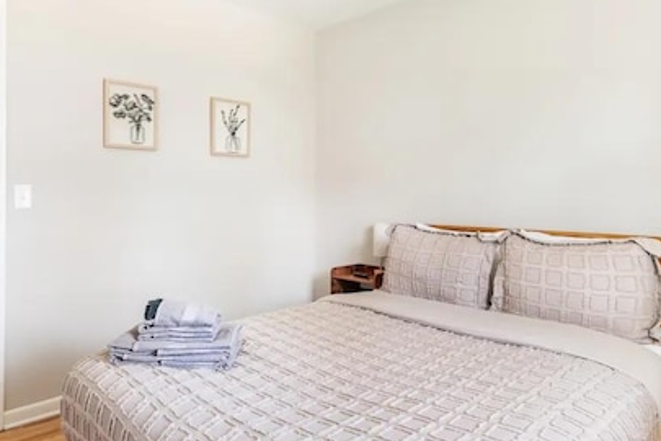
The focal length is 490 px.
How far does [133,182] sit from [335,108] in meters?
1.63

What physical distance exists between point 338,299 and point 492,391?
4.29 feet

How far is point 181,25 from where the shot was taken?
3098mm

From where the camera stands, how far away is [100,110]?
278cm

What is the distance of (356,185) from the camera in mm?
3672

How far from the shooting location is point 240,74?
135 inches

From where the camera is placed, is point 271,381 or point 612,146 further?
point 612,146

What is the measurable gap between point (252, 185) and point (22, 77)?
1.53 m

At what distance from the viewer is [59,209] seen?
8.73 ft

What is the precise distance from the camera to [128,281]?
2.95m

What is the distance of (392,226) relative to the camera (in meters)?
3.22

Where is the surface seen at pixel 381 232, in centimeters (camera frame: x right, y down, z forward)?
(34, 8, 331)

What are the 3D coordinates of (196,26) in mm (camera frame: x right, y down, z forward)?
(-871, -1265, 3175)

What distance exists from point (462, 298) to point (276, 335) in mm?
976

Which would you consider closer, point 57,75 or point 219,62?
point 57,75

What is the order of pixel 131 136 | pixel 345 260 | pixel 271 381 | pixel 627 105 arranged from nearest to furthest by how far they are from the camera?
1. pixel 271 381
2. pixel 627 105
3. pixel 131 136
4. pixel 345 260

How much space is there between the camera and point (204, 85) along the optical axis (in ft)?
10.6

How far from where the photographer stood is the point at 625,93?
93.2 inches

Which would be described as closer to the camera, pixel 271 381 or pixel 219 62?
pixel 271 381

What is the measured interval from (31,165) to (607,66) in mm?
2989

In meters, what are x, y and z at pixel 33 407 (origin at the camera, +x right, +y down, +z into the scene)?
(-1.56, 0.98, 2.62)

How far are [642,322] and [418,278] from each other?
3.38ft

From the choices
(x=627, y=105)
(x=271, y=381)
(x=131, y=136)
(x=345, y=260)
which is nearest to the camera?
(x=271, y=381)
